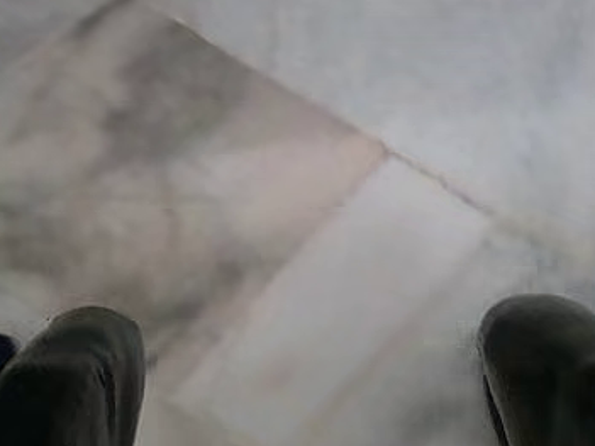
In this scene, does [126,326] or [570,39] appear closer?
[126,326]

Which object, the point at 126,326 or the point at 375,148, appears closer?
the point at 126,326

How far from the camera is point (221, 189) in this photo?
0.66 m

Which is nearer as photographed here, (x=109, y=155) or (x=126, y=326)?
(x=126, y=326)

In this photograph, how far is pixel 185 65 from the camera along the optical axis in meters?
0.67

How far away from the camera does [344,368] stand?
25.26 inches

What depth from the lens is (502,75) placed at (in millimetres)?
622

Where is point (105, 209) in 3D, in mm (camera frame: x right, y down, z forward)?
(-189, -13, 685)

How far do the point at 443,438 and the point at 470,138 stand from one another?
0.27m

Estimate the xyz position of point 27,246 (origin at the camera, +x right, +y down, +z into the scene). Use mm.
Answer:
(-279, 25, 711)

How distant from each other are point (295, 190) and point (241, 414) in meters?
0.22

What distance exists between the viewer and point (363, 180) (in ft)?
2.10

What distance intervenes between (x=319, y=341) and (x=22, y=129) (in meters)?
0.38

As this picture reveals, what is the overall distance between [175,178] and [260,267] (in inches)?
4.65

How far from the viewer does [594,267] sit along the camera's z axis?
60.8cm

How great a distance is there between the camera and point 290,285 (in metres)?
0.65

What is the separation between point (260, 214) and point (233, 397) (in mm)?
179

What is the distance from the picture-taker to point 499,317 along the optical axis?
0.10m

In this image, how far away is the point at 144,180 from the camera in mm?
676

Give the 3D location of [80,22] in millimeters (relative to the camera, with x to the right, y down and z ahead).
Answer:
(-213, -195, 697)

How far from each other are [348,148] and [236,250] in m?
0.14
